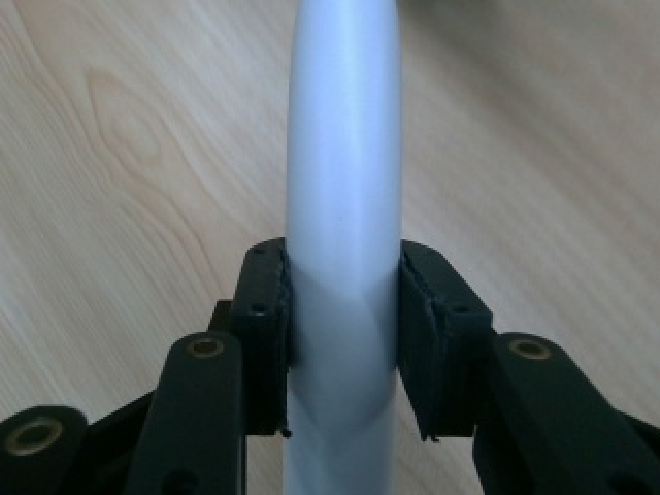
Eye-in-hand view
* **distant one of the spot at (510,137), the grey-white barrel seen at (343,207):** The spot at (510,137).
